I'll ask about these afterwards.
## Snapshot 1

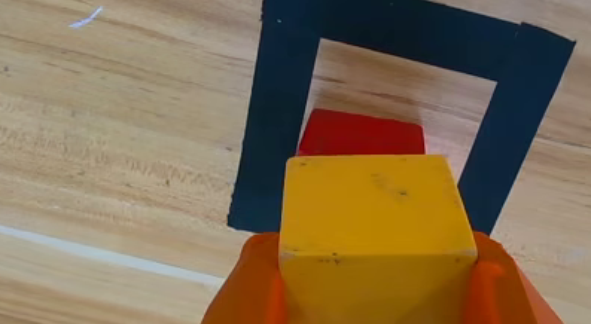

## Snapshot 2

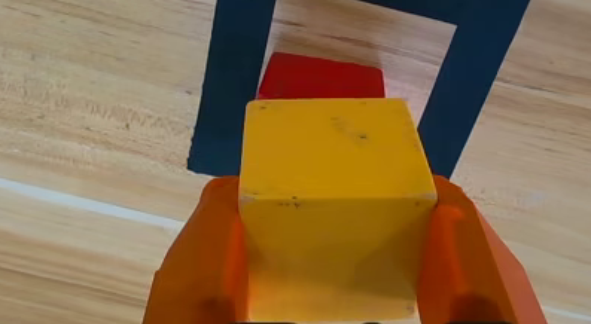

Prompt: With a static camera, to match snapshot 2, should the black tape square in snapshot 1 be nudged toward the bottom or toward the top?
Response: Toward the top

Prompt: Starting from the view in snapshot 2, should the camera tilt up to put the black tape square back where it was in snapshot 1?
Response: Yes

